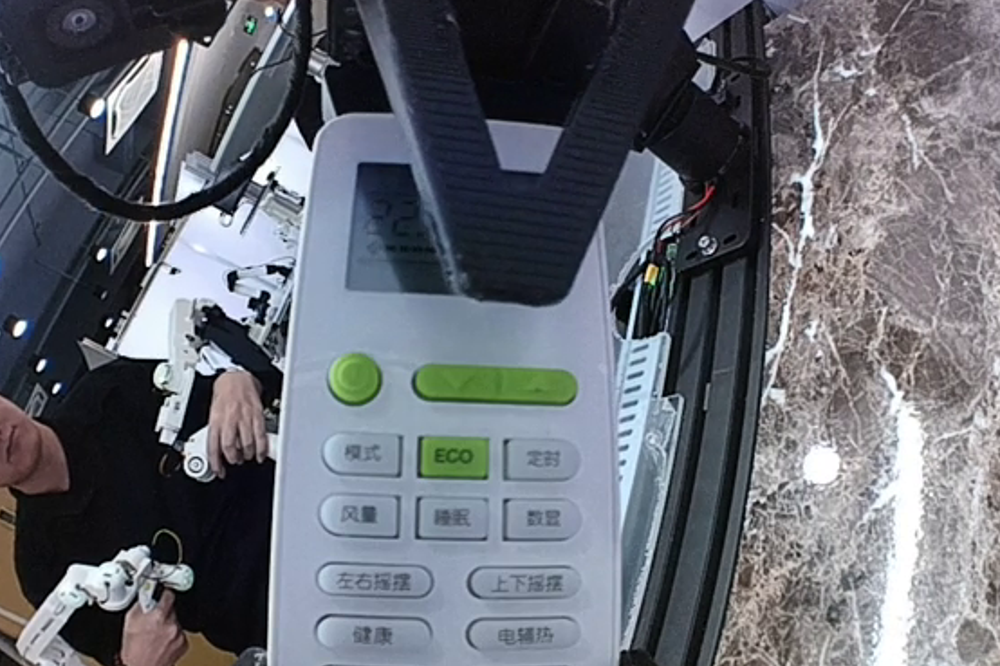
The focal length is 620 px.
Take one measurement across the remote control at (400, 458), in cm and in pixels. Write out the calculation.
Actual size ~ 5.3 cm
Opposite edges: (280, 458), (614, 458)
Size in the image = 614 - 280 = 334 px
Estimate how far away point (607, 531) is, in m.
0.093
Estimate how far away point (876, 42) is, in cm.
31.5
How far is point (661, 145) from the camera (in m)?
0.398
